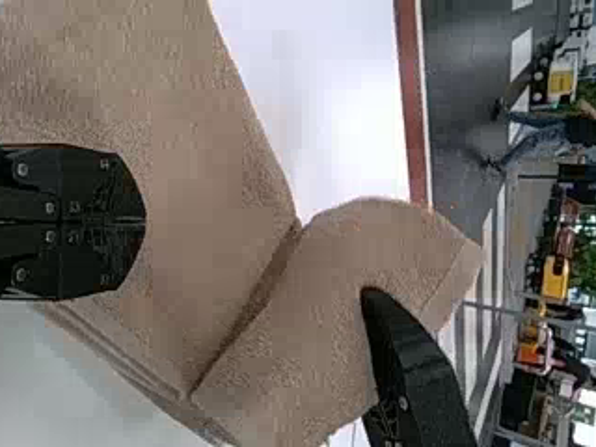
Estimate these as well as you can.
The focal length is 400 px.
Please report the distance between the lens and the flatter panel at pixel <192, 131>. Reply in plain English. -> 0.26 m or so.
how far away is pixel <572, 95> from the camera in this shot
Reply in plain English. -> 7.81 m, roughly.
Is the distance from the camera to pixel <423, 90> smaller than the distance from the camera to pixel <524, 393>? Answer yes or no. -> Yes.
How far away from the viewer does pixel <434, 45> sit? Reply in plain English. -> 3.27 m.
